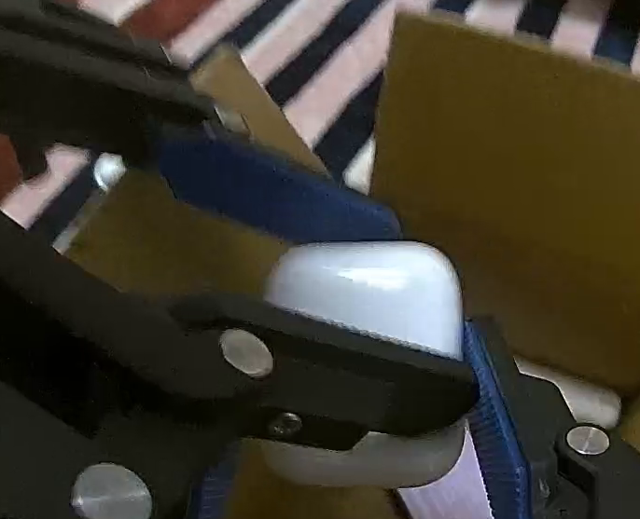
(1) Let me check the distance from the spot at (355,43) to the spot at (203,286).
(1) 12.4 inches
(2) 18.7 inches
Solution: 1
(2) For my depth test, please say which of the spot at (203,286) and the spot at (162,31) is the farther object.
(1) the spot at (162,31)
(2) the spot at (203,286)
Solution: 1
(3) Which sits closer to the camera, the spot at (355,43) or the spot at (7,279), in this frame?
(1) the spot at (7,279)
(2) the spot at (355,43)
Solution: 1
(4) Determine whether the spot at (283,399) is located at a distance greater than 2 inches from the camera.
(1) Yes
(2) No
Solution: 1
(5) Please report the distance between the lens and the spot at (568,68).
(1) 5.5 inches
(2) 3.2 inches
(3) 1.9 inches
(4) 1.1 inches
Solution: 1
(6) camera to the spot at (610,373) distance pls
(1) 8.3 inches
(2) 4.7 inches
Solution: 1
(7) Between the spot at (7,279) and the spot at (162,31), how far is it?
(1) 4.3 inches
(2) 17.6 inches
(3) 8.7 inches
(4) 35.4 inches
Solution: 2
